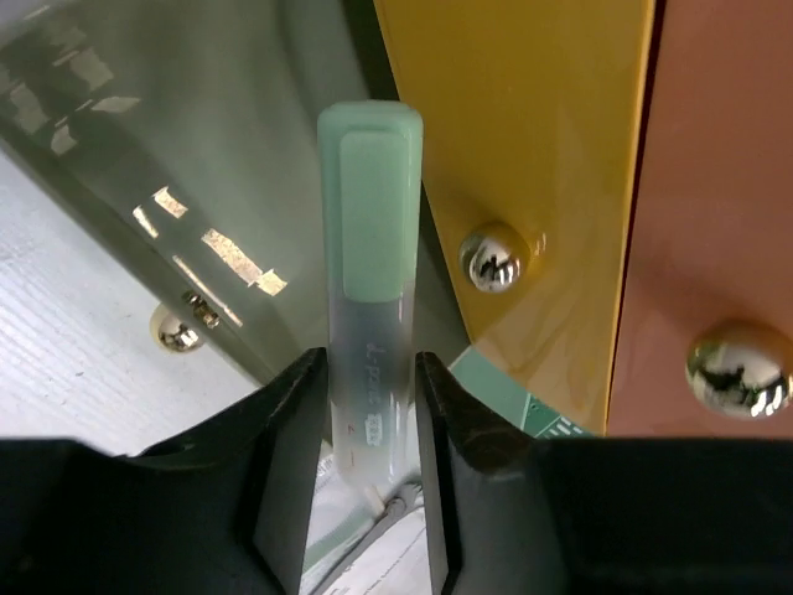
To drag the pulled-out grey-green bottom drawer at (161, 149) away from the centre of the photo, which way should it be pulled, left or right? left
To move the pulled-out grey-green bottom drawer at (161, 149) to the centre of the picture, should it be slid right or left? right
